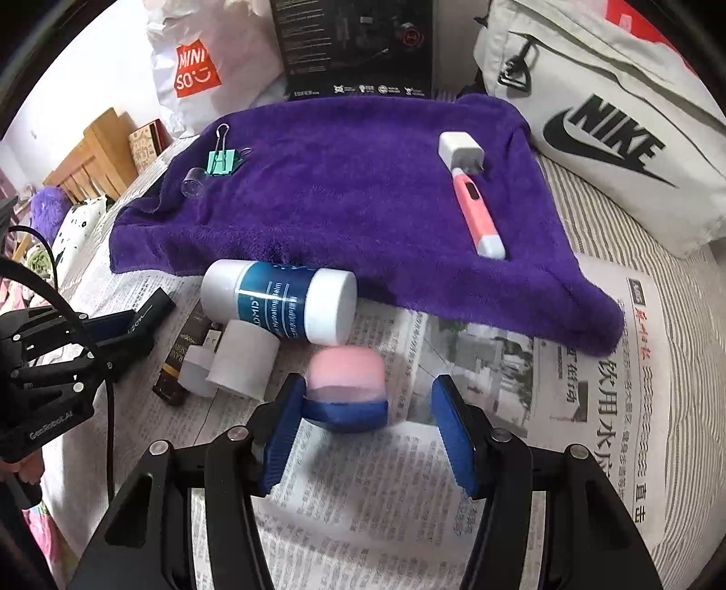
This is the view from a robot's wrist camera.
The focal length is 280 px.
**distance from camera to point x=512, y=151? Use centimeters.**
18.0 cm

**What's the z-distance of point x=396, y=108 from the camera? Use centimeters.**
22.3 cm

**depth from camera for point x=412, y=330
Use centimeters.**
14.0 cm

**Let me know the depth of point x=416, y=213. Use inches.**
6.9 in

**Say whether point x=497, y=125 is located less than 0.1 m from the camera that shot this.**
nope

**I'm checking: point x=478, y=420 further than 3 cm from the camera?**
yep

